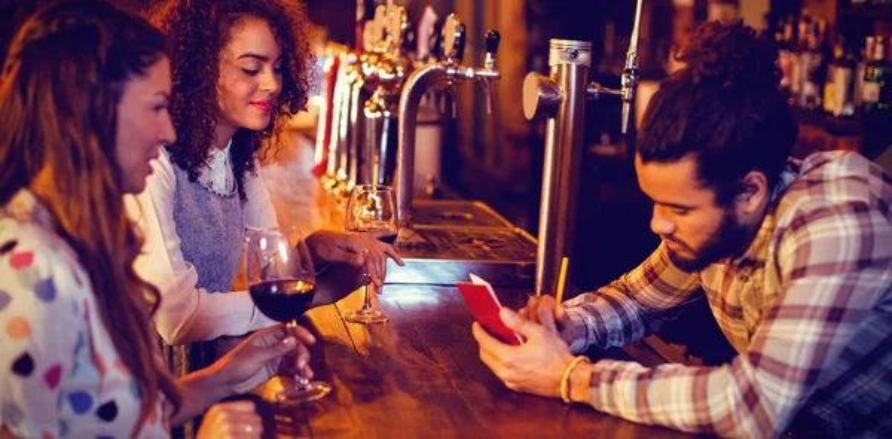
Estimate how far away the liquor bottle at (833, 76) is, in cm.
455.9
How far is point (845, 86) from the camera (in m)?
4.36
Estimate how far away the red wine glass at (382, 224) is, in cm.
207.6
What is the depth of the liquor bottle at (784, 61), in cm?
502.0
